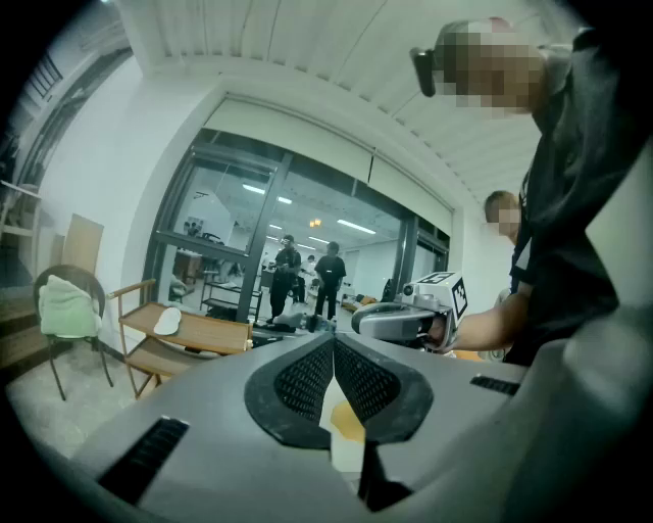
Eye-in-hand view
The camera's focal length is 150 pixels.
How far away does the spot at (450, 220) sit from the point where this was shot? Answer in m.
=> Roughly 2.104 m.
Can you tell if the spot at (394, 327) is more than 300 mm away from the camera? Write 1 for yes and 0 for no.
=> 0
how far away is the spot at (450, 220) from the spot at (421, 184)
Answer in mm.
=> Looks like 869 mm.
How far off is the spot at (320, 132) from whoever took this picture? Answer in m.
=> I'd estimate 1.317 m.
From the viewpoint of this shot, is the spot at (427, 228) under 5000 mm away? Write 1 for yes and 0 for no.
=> 1
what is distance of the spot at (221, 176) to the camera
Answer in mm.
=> Estimated at 1206 mm.
